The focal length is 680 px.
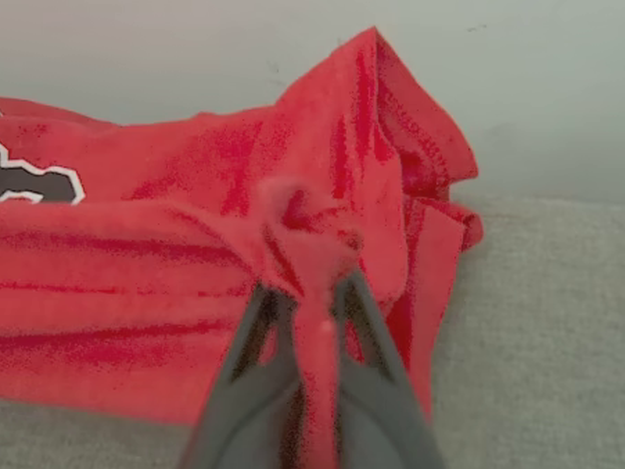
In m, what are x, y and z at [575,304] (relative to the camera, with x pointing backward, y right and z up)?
(-0.210, 0.081, -0.021)

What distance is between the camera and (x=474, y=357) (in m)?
0.197

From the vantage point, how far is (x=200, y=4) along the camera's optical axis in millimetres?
343

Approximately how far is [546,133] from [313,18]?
0.140 meters

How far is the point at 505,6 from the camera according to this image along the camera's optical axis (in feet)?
1.039

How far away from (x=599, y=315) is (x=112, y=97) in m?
0.300

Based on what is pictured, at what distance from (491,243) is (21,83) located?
0.994ft

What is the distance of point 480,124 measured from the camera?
0.369 m

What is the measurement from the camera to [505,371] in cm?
19.3

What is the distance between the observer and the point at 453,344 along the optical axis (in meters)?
0.201

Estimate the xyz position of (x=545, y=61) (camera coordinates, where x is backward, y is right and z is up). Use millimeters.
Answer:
(-334, 115, 86)

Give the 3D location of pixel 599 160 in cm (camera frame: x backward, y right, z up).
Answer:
(-37.3, 15.8, 4.2)

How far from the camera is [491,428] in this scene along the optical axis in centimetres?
18.0

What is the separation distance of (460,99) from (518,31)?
0.047 m

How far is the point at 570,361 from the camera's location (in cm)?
19.5

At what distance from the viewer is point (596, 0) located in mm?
308
